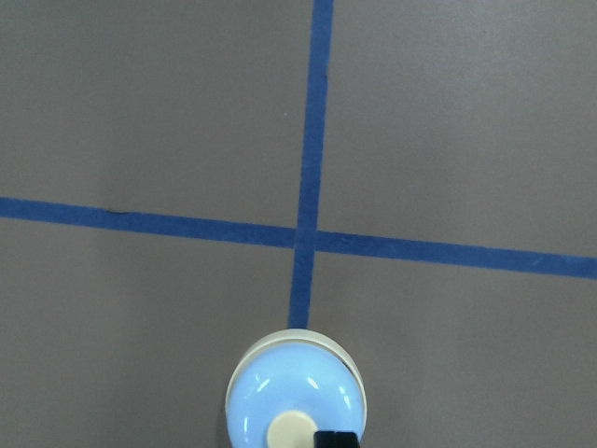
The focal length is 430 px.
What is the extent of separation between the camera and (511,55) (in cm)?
20.8

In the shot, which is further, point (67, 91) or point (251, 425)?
point (67, 91)

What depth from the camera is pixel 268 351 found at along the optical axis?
7.49 inches

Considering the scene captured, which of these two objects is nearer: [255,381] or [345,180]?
[255,381]

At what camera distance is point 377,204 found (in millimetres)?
210

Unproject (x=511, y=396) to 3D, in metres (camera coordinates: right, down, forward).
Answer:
(0.102, 0.082, 0.205)

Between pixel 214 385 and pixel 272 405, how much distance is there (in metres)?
0.049

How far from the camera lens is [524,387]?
0.671 ft

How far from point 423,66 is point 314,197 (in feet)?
0.270

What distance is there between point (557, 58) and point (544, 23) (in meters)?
0.018

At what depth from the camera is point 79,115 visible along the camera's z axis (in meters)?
0.218

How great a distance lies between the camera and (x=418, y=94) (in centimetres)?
21.0

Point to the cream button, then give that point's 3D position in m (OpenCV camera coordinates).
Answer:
[292, 431], at (-0.002, 0.081, 0.168)

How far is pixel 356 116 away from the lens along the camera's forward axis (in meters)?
0.211

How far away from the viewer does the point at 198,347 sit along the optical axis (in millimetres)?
213

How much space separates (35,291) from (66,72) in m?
0.112

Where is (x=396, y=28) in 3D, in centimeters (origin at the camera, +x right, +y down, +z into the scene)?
(4.9, -9.5, 21.1)
